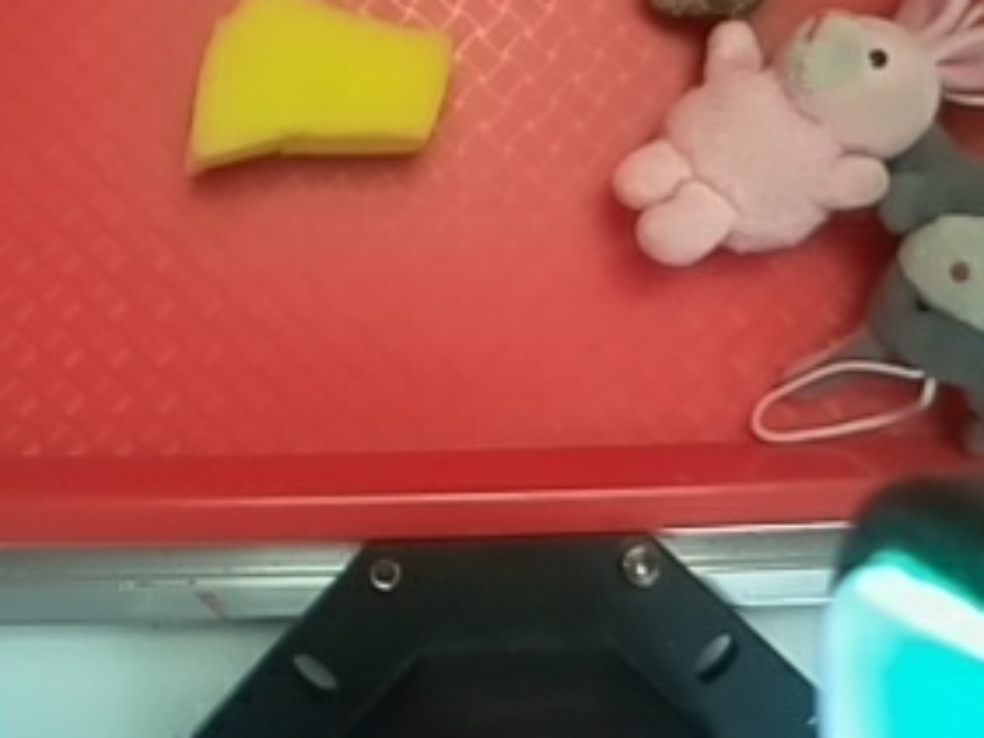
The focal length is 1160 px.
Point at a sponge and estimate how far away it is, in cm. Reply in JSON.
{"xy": [316, 78], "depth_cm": 26.6}
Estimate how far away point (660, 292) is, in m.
0.28
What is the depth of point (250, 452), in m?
0.28
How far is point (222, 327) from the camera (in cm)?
28.2
